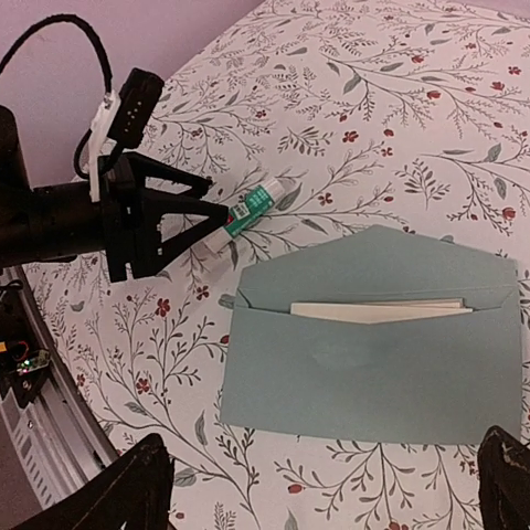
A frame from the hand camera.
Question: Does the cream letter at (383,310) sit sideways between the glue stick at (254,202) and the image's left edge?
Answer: No.

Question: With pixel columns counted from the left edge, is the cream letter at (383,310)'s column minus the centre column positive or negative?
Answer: Positive.

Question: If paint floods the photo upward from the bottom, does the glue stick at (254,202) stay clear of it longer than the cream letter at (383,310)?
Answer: Yes.

